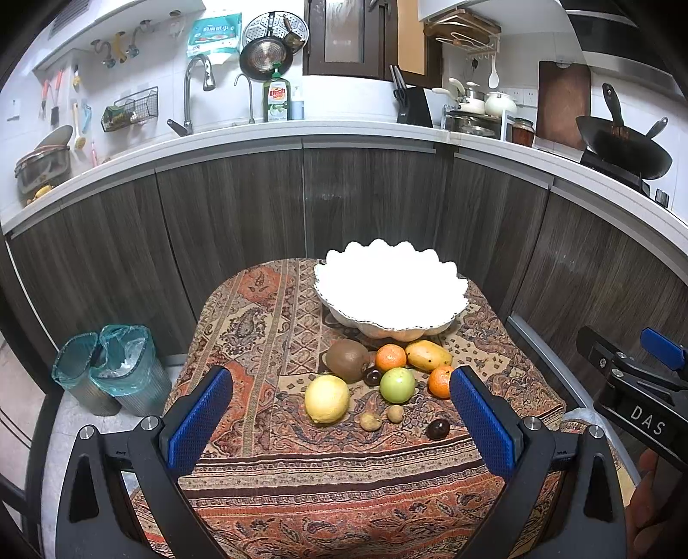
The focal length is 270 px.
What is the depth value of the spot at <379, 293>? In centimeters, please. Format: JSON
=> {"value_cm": 54}
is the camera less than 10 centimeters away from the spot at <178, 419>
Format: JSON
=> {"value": true}
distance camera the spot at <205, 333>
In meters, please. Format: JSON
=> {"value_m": 0.42}
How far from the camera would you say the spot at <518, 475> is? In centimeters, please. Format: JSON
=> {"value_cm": 4}
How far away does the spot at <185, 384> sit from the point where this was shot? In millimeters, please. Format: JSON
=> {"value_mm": 333}
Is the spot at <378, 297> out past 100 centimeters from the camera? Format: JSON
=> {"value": false}
